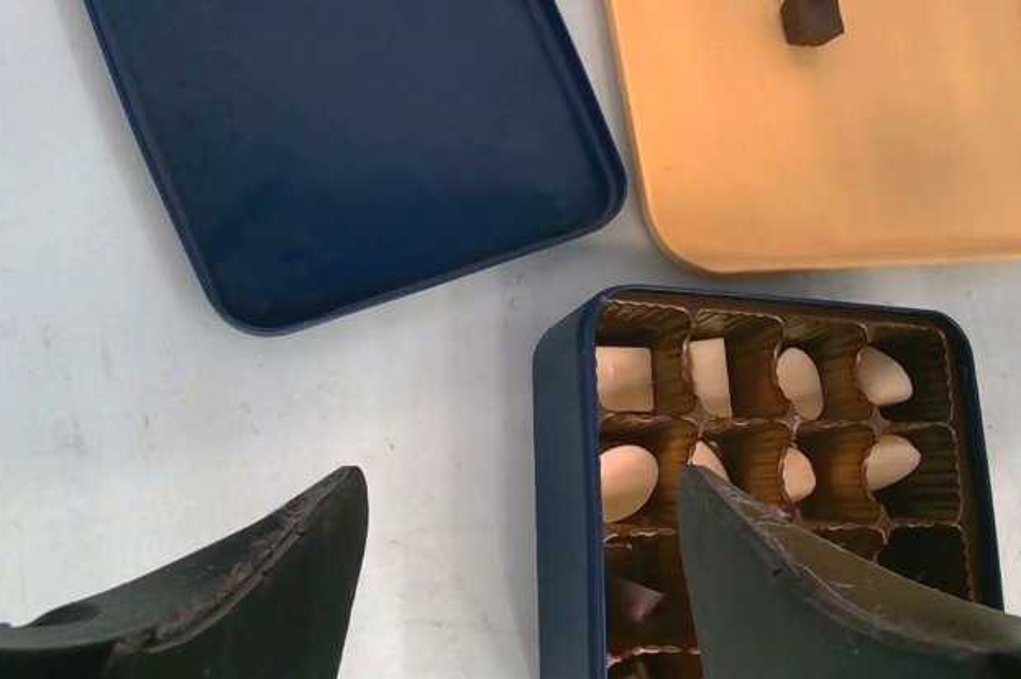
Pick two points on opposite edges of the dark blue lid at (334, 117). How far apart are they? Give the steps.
Real span ≈ 19.2 cm
Edge pixels: (154, 178), (568, 40)
Span in pixels = √((568 − 154)² + (178 − 40)²) = 436 px
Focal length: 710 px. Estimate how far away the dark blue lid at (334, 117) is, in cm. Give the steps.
Distance from the camera = focal length × real span ÷ span in pixels = 710 × 19.2 ÷ 436 = 31.3 cm
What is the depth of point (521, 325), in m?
0.30
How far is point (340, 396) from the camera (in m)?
0.28
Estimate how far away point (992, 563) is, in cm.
29.5
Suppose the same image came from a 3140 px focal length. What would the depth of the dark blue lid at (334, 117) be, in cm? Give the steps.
Distance from the camera = focal length × real span ÷ span in pixels = 3140 × 19.2 ÷ 436 = 138.3 cm
